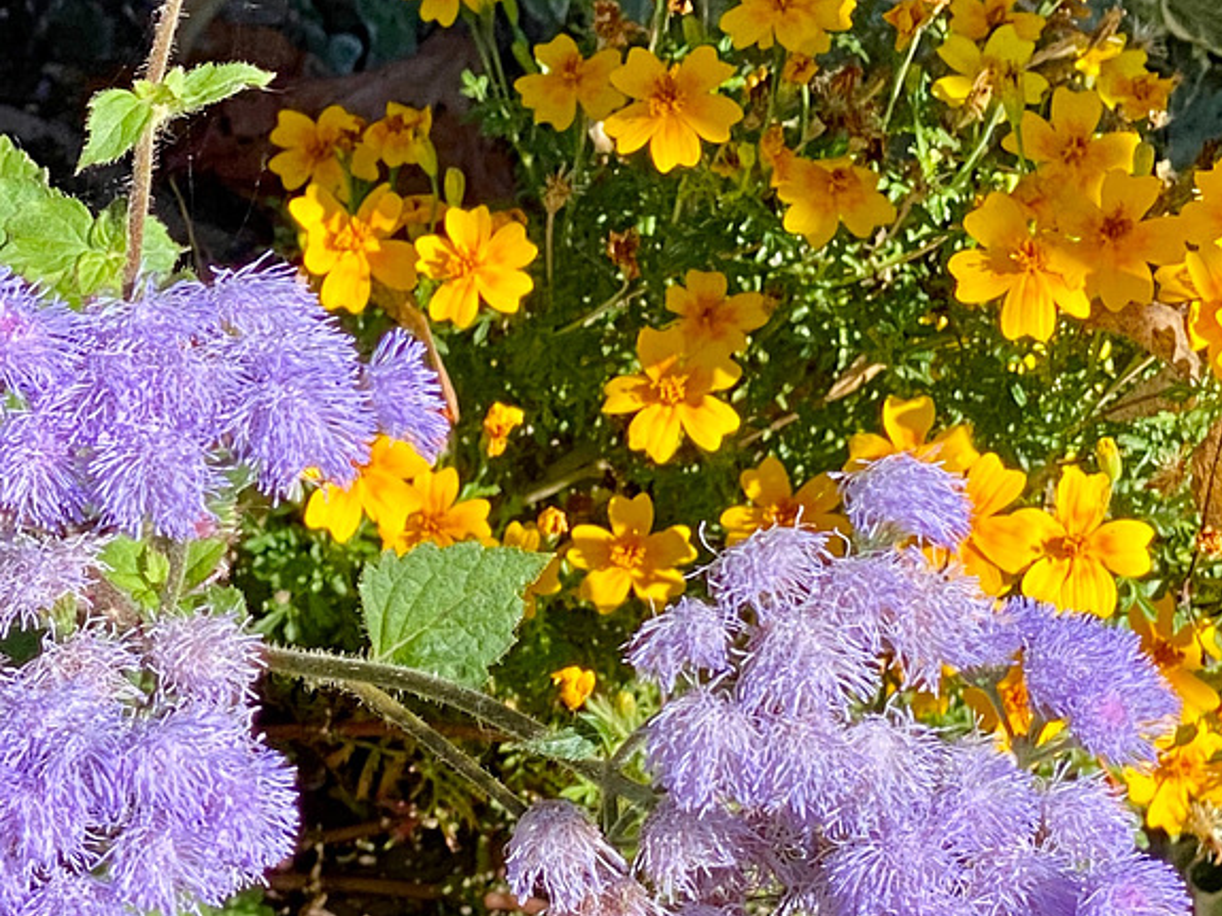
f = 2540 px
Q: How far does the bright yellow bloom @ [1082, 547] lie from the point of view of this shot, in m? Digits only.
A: 0.455
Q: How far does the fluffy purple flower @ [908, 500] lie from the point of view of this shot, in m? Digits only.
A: 0.384
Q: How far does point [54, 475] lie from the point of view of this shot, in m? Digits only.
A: 0.352
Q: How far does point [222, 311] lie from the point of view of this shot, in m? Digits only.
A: 0.361
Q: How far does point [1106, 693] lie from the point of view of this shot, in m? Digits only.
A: 0.387
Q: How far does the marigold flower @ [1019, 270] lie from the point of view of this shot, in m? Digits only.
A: 0.452
